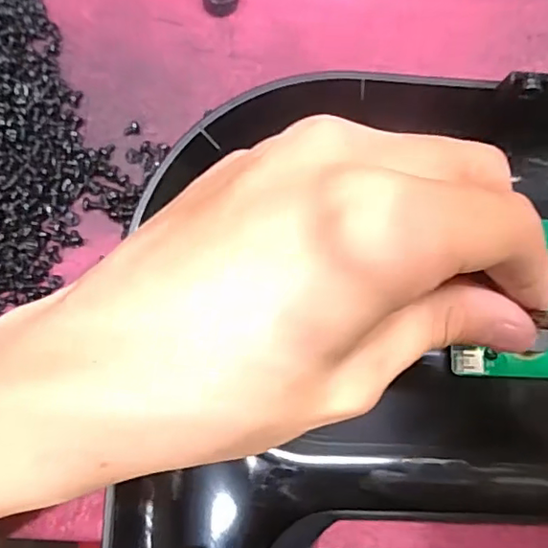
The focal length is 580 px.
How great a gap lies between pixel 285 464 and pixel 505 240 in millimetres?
116

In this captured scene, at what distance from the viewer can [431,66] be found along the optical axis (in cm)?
24.5

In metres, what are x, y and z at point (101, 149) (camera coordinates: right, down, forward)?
(-0.066, -0.047, 0.222)

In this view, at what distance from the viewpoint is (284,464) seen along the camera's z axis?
0.205m

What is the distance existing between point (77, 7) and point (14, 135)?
0.061m

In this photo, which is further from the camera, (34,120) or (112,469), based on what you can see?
(34,120)

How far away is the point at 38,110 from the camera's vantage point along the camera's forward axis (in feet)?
0.720

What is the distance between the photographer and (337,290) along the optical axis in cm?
11.0

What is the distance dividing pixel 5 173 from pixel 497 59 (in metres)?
0.200

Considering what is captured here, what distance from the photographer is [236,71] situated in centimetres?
23.6

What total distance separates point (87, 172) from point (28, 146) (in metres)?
0.023

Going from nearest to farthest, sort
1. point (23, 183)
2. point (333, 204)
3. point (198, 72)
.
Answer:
1. point (333, 204)
2. point (23, 183)
3. point (198, 72)

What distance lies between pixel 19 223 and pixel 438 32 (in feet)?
0.605

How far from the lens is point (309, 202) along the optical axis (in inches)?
4.34

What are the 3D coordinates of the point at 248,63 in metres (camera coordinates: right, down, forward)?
(-0.010, -0.084, 0.237)

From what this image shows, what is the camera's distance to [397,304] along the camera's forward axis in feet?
0.381

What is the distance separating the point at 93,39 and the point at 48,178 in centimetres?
6.2

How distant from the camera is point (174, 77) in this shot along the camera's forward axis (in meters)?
0.231

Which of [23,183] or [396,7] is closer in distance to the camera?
[23,183]

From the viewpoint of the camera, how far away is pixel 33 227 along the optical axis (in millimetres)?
211

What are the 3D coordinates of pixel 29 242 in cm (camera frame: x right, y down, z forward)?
(-8.9, -1.1, 21.0)

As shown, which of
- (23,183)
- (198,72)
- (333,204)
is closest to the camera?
(333,204)

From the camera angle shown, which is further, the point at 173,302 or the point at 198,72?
the point at 198,72
